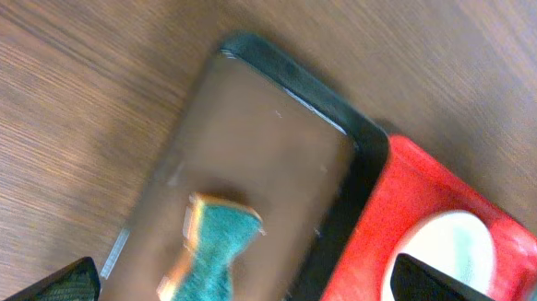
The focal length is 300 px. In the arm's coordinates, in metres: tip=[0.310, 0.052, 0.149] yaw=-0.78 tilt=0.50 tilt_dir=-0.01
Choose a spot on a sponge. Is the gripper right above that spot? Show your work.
Sponge: pixel (196, 291)
Where the gripper would land: (175, 186)
Gap right in the image ≈ 0.010 m
Gap up in the image ≈ -0.080 m
Image right, in the arm's axes = (cos(yaw), sin(yaw)) = (cos(-0.78), sin(-0.78)) = (0.711, -0.703)
Image up, in the arm's axes = (-sin(yaw), cos(yaw)) = (0.703, 0.711)
Move = gap right × image right + gap up × image up = 0.010 × (0.711, -0.703) + (-0.080) × (0.703, 0.711) = (-0.049, -0.064) m
Target = tip + move = (0.310, 0.052) + (-0.049, -0.064) = (0.261, -0.012) m
Length of the move = √((-0.049)² + (-0.064)²) = 0.081 m
Lined up (within 0.02 m)? 0.081 ≥ 0.02, so no
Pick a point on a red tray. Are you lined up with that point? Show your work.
Red tray: pixel (419, 190)
Where the gripper would land: (175, 186)
Gap right in the image ≈ 0.288 m
Gap up in the image ≈ -0.023 m
Image right, in the arm's axes = (cos(yaw), sin(yaw)) = (cos(-0.78), sin(-0.78)) = (0.711, -0.703)
Image up, in the arm's axes = (-sin(yaw), cos(yaw)) = (0.703, 0.711)
Move = gap right × image right + gap up × image up = 0.288 × (0.711, -0.703) + (-0.023) × (0.703, 0.711) = (0.189, -0.219) m
Target = tip + move = (0.310, 0.052) + (0.189, -0.219) = (0.499, -0.167) m
Length of the move = √(0.189² + (-0.219)²) = 0.289 m
Lined up (within 0.02 m)? 0.289 ≥ 0.02, so no
